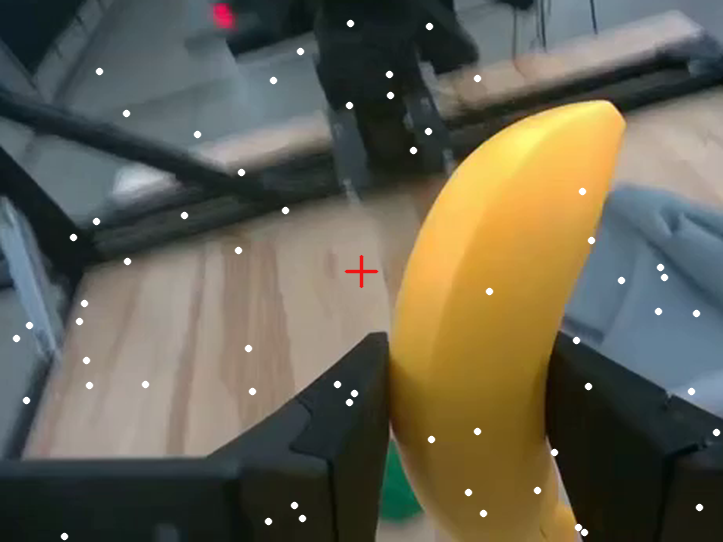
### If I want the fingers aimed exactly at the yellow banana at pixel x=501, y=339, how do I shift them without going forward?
right 0.004 metres, then up 0.012 metres

